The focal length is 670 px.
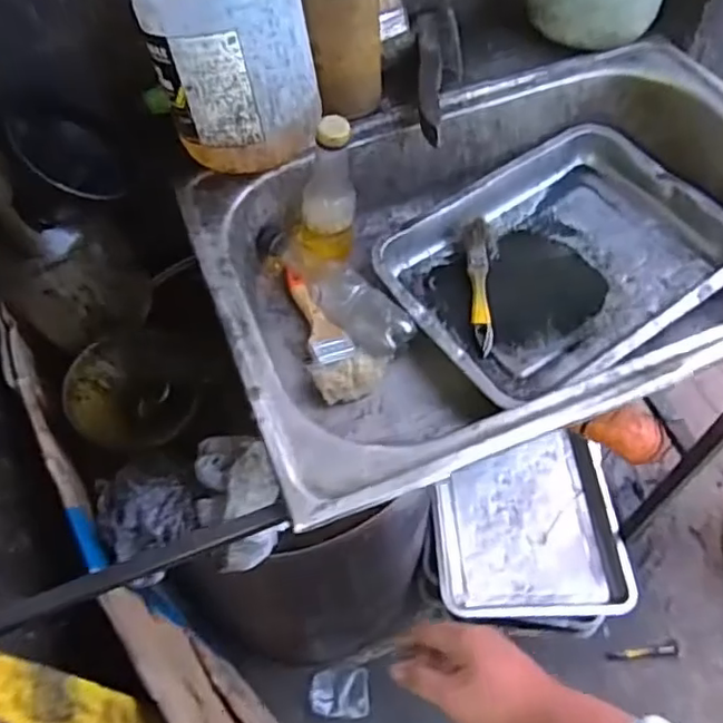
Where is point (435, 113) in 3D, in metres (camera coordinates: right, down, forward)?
(0.075, -0.253, 0.675)

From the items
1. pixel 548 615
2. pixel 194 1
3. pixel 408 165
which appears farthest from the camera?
pixel 548 615

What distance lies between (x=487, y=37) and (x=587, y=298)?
1.186 feet

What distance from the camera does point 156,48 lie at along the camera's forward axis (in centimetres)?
60.2

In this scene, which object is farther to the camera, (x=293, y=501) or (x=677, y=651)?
(x=677, y=651)

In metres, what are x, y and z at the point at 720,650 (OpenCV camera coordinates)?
(0.779, 0.624, 1.481)

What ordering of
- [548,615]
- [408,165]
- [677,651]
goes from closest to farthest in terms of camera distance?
[408,165] → [548,615] → [677,651]

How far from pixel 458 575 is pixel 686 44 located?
3.018 ft

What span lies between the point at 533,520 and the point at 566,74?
2.821 ft

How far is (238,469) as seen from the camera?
70.3cm

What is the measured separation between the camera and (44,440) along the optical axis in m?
0.714

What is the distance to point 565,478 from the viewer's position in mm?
1387

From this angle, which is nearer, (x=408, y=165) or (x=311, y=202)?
(x=311, y=202)

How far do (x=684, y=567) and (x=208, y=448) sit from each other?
1283mm

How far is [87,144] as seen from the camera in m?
0.738

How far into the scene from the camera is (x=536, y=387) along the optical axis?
69.1 cm

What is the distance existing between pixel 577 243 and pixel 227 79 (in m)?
0.430

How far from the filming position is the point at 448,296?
2.430ft

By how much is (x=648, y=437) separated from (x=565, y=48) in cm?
47.3

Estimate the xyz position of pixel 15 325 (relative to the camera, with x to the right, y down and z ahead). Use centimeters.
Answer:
(-40.7, -4.3, 79.9)

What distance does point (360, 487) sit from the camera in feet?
1.679

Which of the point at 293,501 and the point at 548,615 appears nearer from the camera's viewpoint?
the point at 293,501

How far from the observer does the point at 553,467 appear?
1.402 meters
